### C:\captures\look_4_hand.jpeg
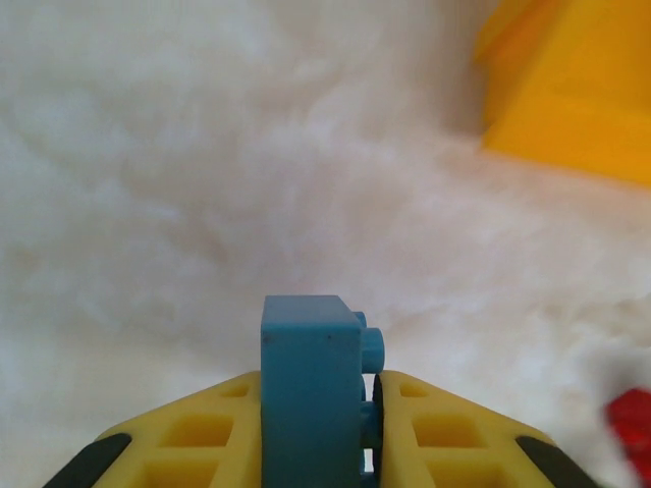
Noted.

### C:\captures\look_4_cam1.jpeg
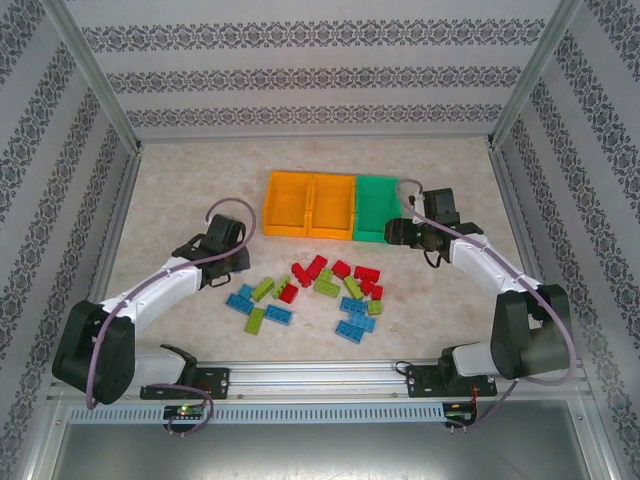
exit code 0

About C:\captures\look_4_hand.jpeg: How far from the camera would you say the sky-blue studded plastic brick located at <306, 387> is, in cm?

About 7.0 cm.

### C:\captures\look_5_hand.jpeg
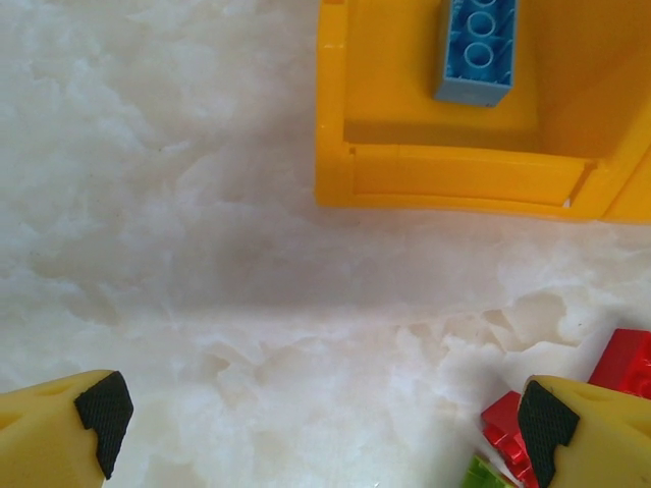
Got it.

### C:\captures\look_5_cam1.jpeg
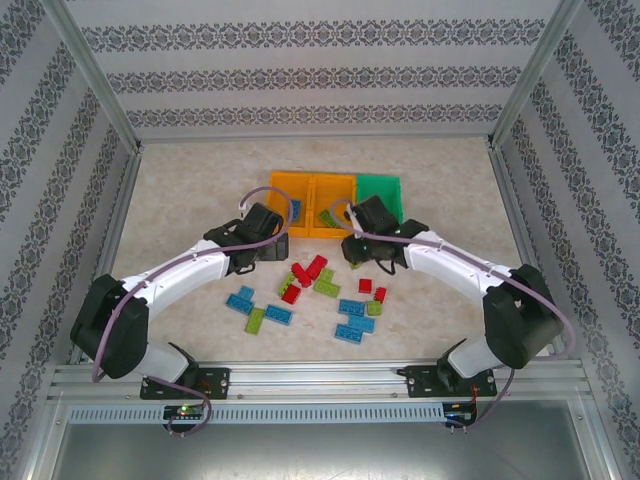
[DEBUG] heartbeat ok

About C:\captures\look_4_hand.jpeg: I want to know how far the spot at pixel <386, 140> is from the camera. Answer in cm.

Looks like 17.3 cm.

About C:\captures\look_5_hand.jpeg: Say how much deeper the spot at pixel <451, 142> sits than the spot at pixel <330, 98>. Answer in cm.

Estimated 6.3 cm.

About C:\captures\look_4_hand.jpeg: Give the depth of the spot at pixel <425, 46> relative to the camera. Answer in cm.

The spot at pixel <425, 46> sits about 18.0 cm away.

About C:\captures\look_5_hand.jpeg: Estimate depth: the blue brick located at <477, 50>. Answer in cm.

Estimated at 18.8 cm.

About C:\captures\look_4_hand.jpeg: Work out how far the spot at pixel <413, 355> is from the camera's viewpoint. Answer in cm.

16.5 cm or so.

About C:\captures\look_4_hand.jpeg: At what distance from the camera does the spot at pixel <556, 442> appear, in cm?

17.0 cm or so.

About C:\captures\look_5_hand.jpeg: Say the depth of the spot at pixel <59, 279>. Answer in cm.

It's 18.8 cm away.

